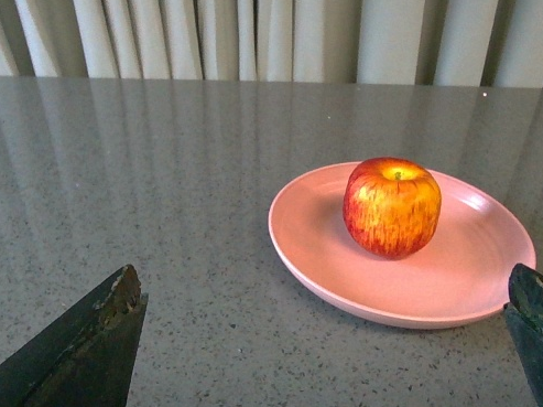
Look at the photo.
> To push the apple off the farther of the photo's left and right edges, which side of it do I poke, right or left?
right
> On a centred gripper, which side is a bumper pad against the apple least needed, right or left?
left
